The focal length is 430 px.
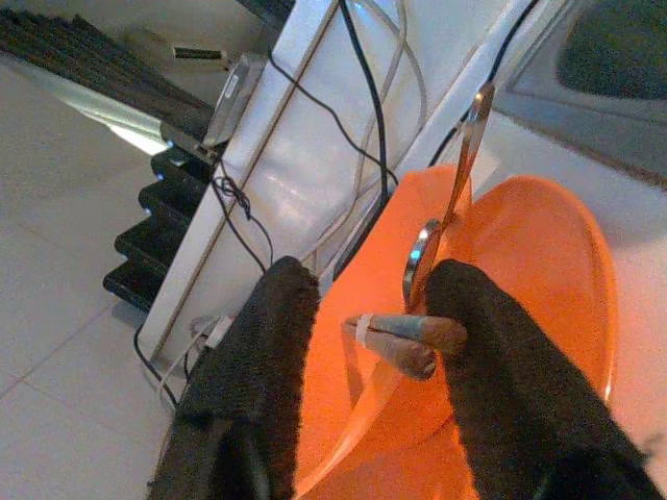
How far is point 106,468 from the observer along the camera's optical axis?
584mm

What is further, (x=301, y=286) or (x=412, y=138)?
(x=412, y=138)

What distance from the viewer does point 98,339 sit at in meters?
0.720

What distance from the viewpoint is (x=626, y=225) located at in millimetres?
158

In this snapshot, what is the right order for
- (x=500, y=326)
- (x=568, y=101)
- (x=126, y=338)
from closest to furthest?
1. (x=500, y=326)
2. (x=568, y=101)
3. (x=126, y=338)

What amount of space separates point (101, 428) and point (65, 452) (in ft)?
0.187

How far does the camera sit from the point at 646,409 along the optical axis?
0.374ft

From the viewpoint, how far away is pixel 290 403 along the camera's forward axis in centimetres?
7.0

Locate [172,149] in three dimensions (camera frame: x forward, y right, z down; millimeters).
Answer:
(625, -246, -154)

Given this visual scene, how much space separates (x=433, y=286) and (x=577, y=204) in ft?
0.366

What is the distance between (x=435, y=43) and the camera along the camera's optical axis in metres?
0.476

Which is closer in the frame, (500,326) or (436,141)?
(500,326)

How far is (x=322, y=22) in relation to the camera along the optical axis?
47.1 centimetres

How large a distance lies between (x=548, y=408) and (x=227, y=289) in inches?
24.71

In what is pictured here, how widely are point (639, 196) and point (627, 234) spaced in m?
0.020

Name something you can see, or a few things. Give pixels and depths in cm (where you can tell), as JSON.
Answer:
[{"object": "wood-handled spoon", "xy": [419, 274]}, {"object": "utensil handles", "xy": [409, 339], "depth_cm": 9.1}]

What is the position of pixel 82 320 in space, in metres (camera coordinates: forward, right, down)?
(0.730, -0.446, 0.119)

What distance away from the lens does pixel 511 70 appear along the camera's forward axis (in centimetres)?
43.3
